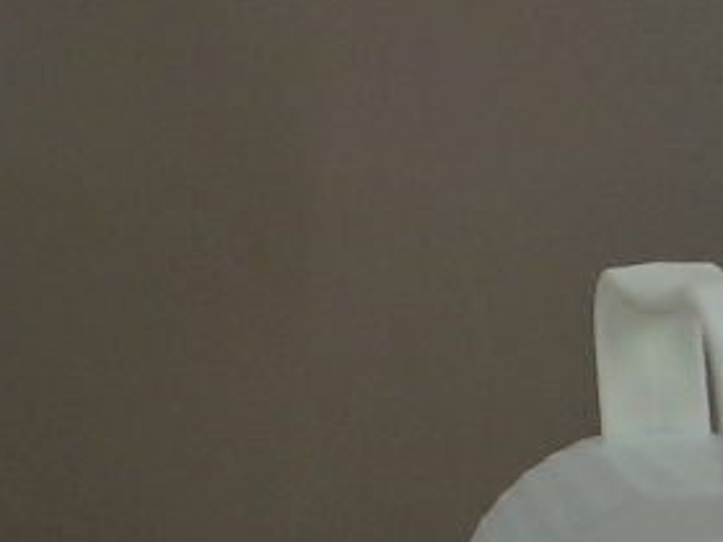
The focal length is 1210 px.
The surface at (283, 107) from the surface at (656, 232), distance? Answer in a sentence.
Answer: They're about 123 mm apart.
How far apart, point to point, are the surface at (151, 226) and the surface at (3, 229)? Answer in a sentence.
Answer: The distance is about 44 mm.
What depth would a depth sensor at the camera report for the surface at (283, 107)? Tell me briefly.
Answer: Around 374 mm.
How far is it from the surface at (356, 460) over to the surface at (698, 234)? Tell me briefly.
Answer: Around 127 mm.
